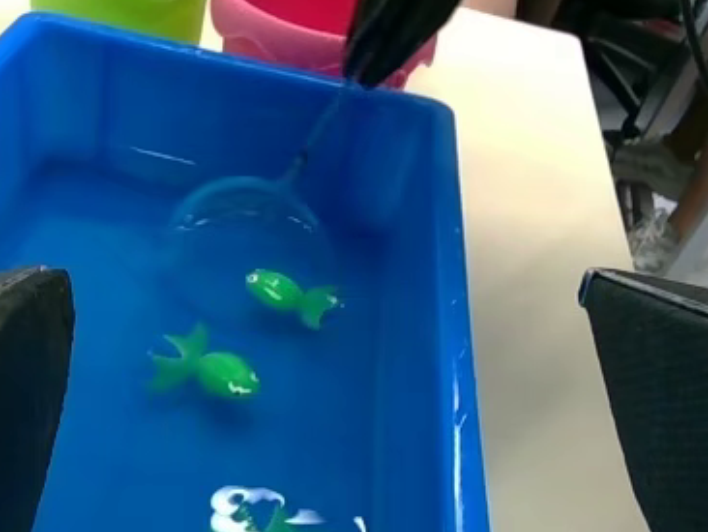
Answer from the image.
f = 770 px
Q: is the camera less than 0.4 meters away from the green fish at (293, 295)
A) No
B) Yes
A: B
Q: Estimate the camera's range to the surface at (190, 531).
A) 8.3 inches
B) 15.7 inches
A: A
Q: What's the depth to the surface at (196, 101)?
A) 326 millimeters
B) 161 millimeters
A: A
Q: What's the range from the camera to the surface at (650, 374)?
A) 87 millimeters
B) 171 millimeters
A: A
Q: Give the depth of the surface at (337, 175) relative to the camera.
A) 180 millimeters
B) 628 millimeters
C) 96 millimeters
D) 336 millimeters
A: D
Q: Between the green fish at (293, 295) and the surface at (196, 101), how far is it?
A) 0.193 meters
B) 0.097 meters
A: B
